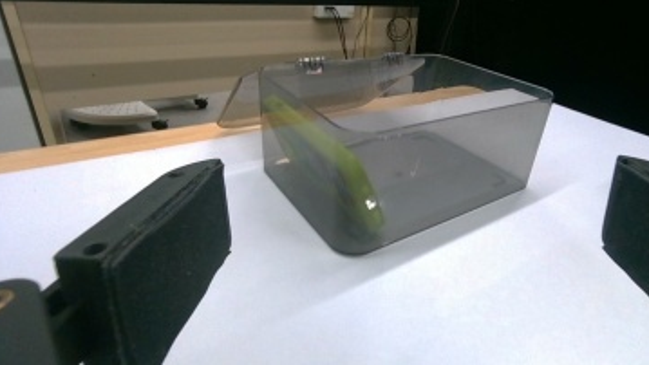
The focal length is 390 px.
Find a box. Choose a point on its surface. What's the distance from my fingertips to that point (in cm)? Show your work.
Where the fingertips would meet: pixel (408, 173), depth ≈ 11.4 cm
Box: pixel (402, 134), depth ≈ 25.6 cm
Ahead = object depth - fingertip depth = 25.6 - 11.4 = 14.2 cm
Right of the fingertips ≈ 0.8 cm
Down from the fingertips ≈ -1.6 cm
Total distance = sqrt(ahead^2 + right^2 + down^2) = sqrt(14.2^2 + 0.8^2 + (-1.6)^2) = 14.3 cm
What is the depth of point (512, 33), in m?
1.592
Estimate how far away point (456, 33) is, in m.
1.548
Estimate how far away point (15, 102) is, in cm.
111.4
